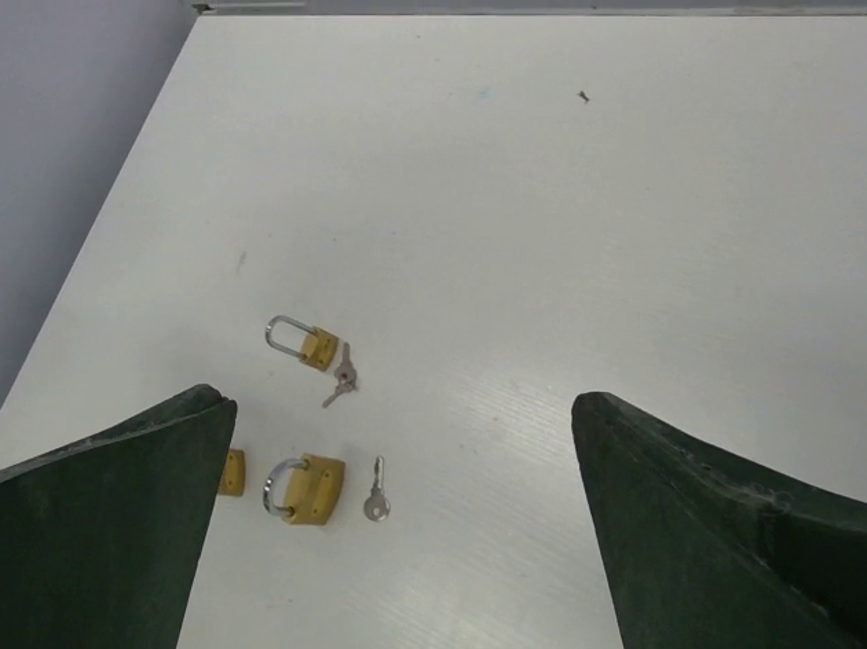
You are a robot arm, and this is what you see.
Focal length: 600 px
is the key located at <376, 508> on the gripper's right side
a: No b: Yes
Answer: a
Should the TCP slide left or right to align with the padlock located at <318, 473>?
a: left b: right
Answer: a
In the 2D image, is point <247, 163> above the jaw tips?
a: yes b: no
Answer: a
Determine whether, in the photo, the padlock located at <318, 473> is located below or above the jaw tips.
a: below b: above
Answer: a
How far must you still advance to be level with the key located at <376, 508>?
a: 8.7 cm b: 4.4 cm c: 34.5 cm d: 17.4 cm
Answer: a
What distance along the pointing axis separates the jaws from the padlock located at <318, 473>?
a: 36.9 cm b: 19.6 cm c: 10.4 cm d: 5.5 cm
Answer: c
